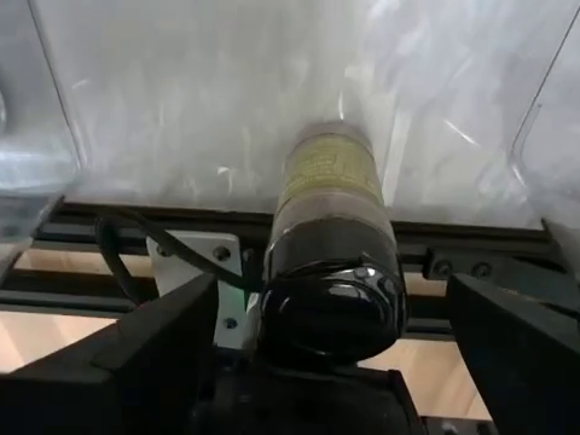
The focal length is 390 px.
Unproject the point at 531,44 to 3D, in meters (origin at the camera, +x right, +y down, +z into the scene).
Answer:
(0.105, -0.076, 0.168)

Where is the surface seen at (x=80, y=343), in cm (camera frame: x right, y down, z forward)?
(-3.6, 2.2, 6.8)

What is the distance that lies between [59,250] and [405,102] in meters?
0.223

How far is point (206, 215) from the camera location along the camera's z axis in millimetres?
225

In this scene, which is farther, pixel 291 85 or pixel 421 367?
pixel 421 367

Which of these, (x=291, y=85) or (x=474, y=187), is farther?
(x=474, y=187)

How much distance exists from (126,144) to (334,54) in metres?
0.116

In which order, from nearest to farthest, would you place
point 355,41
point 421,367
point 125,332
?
point 125,332, point 355,41, point 421,367

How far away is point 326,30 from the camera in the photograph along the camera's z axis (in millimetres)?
171

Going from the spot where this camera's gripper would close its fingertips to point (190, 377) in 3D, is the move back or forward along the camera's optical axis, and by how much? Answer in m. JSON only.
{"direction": "back", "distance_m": 0.022}

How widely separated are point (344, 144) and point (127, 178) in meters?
0.123

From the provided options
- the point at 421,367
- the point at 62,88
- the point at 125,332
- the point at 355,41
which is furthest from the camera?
the point at 421,367

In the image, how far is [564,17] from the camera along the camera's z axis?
161 mm

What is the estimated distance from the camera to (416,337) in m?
0.261

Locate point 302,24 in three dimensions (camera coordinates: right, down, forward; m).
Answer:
(0.006, -0.084, 0.170)

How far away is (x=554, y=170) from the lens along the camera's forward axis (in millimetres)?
200

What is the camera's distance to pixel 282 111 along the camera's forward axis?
0.192 meters

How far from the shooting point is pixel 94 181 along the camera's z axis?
222mm

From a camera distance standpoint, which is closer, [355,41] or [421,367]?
[355,41]

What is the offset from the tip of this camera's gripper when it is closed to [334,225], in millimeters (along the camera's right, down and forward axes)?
(1, -18, 14)

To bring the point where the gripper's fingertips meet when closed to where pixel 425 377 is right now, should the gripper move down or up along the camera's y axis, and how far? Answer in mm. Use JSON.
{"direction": "down", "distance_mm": 107}

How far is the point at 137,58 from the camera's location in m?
0.183

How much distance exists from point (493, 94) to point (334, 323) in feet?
0.459

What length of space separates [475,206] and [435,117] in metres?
0.059

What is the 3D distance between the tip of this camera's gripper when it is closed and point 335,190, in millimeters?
45

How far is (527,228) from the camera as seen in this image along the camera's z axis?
0.221m

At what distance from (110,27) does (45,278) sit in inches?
6.73
